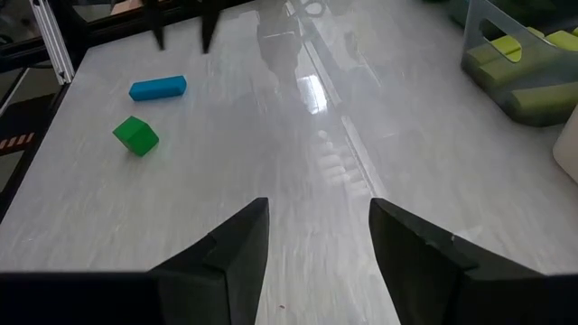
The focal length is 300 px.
How far do I need to slide sideways to line up with the green block near [133, 132]? I need it in centimetres.
Answer:
Probably 18.2 centimeters left.
By how much should the gripper move forward to bring its tips level with the green block near [133, 132]? I need it in centimetres.
Answer:
I'd say 21.8 centimeters.
